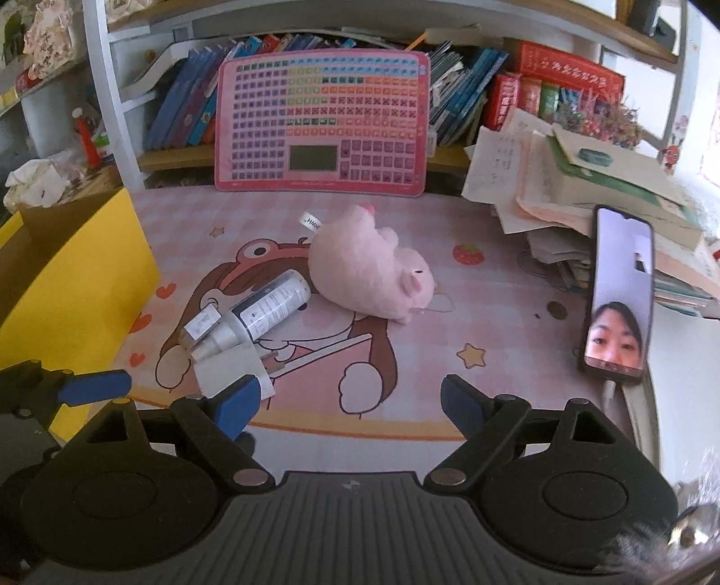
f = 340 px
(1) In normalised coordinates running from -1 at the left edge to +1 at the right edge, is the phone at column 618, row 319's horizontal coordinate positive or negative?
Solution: Positive
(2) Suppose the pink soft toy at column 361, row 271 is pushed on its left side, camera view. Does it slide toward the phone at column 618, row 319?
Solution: Yes
